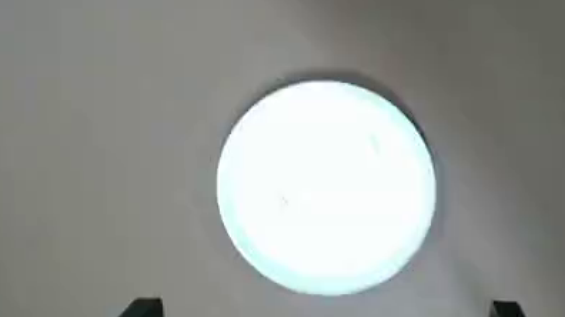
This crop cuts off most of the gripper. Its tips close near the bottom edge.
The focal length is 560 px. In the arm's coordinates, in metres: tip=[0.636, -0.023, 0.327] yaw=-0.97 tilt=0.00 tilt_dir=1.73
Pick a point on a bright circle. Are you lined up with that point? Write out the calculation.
Bright circle: pixel (326, 176)
Going straight down, the gripper lands at: (356, 143)
Error right in the picture ~ -0.027 m
Error up in the picture ~ -0.029 m
Picture right, in the arm's axes = (cos(yaw), sin(yaw)) = (cos(-0.97), sin(-0.97)) = (0.565, -0.825)
Picture up, in the arm's axes = (-sin(yaw), cos(yaw)) = (0.825, 0.565)
Move = error right * picture right + error up * picture up = -0.027 * (0.565, -0.825) + (-0.029) * (0.825, 0.565) = (-0.039, 0.006) m
Target = tip + move = (0.636, -0.023) + (-0.039, 0.006) = (0.597, -0.017) m
Distance to move = sqrt((-0.039)**2 + 0.006**2) = 0.039 m
Lined up (within 0.02 m)? 0.039 >= 0.02, so no
